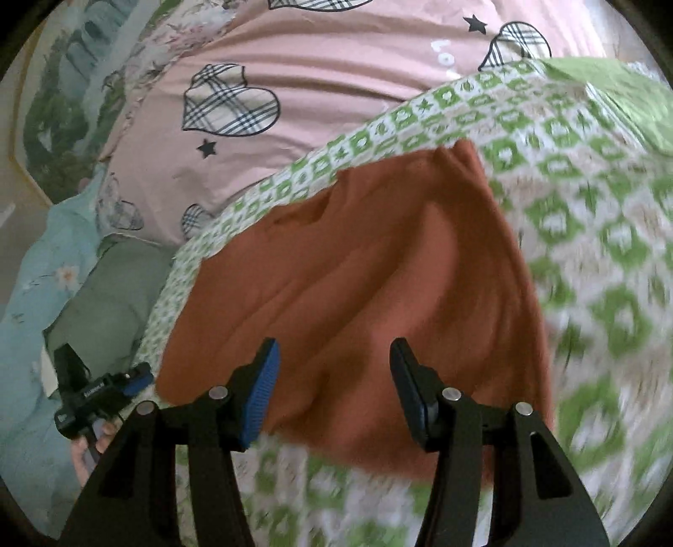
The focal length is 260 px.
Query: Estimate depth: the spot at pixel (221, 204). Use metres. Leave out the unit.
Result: 0.541
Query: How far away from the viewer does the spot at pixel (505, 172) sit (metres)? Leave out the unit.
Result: 0.184
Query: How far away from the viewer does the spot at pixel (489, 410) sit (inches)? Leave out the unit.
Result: 2.6
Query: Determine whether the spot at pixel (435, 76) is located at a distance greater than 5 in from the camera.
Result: Yep
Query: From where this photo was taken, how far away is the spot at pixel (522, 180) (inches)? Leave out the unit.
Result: 6.6
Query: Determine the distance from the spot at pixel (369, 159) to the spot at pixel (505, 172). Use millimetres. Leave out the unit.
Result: 194
